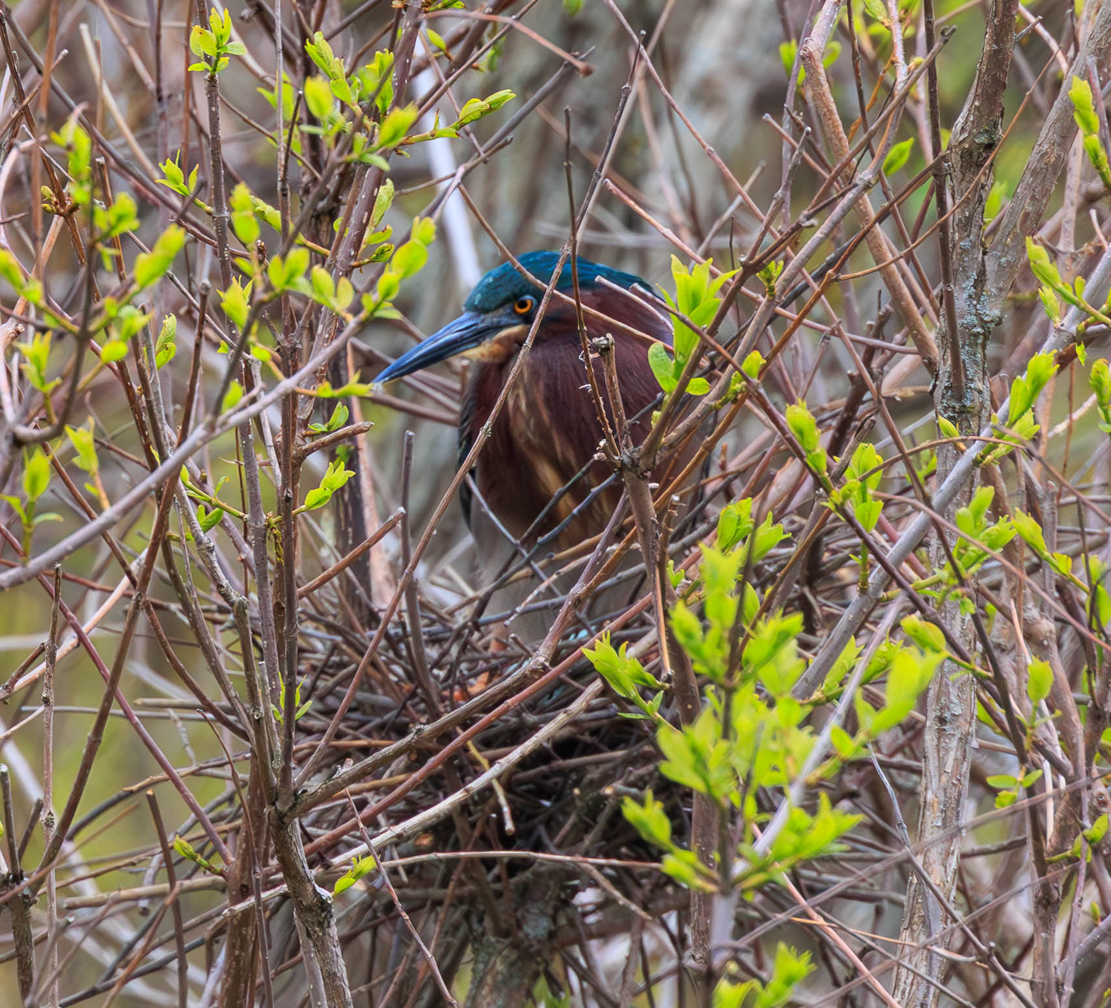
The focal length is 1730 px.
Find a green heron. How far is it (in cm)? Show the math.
Pixel: (543, 395)
Opposite edges: (494, 565), (568, 262)
Size in pixels = √((568 − 494)² + (565 − 262)²) = 312 px
True size ≈ 10.5 cm
Depth = focal length × true size ÷ size in pixels = 1730 × 10.5 ÷ 312 = 58.2 cm
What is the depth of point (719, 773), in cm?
32.7
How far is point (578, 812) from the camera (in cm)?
49.8
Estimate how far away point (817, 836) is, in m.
0.327
